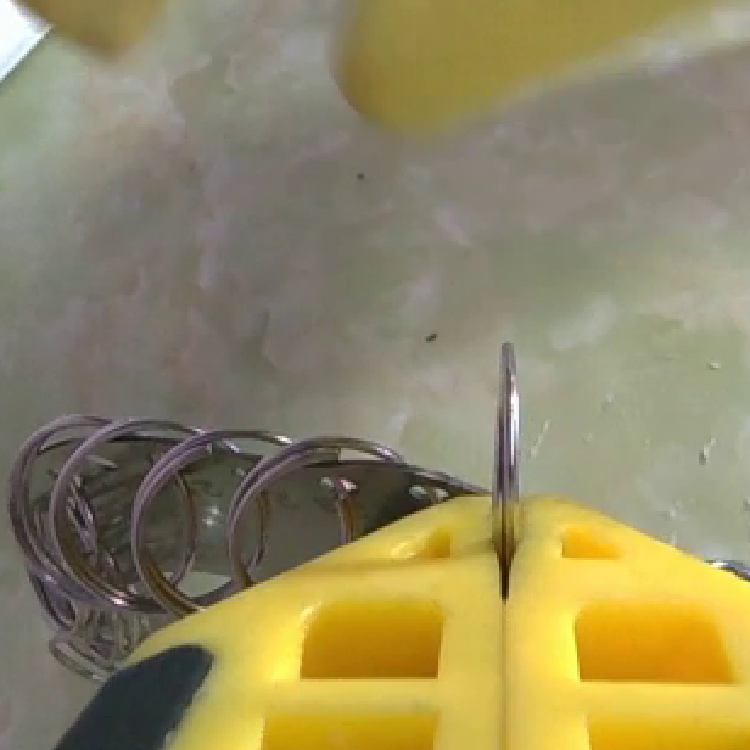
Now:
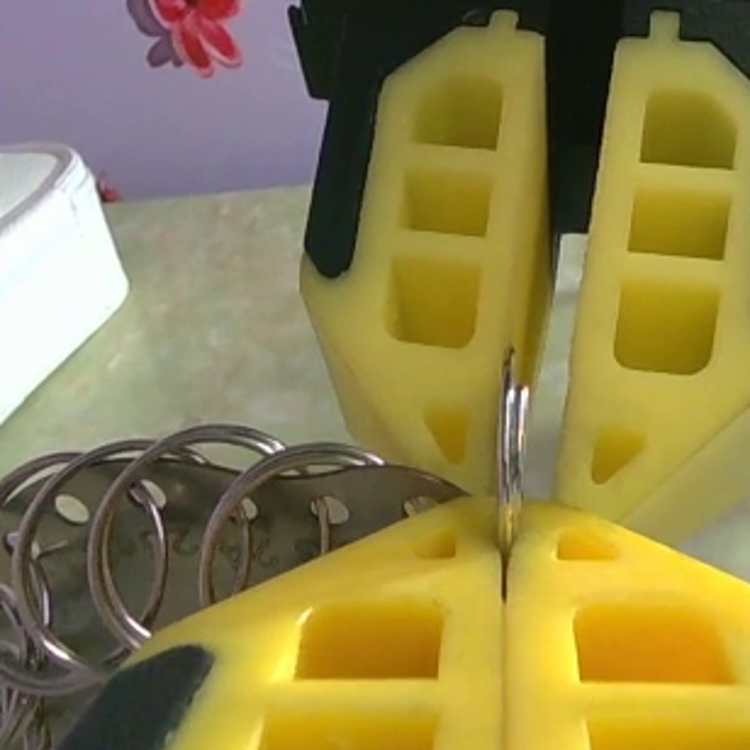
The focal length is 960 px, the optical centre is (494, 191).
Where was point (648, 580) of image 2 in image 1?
on the gripper
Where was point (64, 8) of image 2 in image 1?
out of view
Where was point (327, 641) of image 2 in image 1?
on the gripper
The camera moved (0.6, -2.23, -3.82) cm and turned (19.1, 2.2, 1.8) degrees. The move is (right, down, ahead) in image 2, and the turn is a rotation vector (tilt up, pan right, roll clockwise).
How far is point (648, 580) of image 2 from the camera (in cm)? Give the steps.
Same point in image 1: it moves with the camera, so can't triangulate
Depth by eye ≈ 7.4 cm
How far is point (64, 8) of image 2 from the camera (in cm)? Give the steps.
Same point in image 1: out of view, so can't triangulate
Depth by eye ≈ 70.6 cm
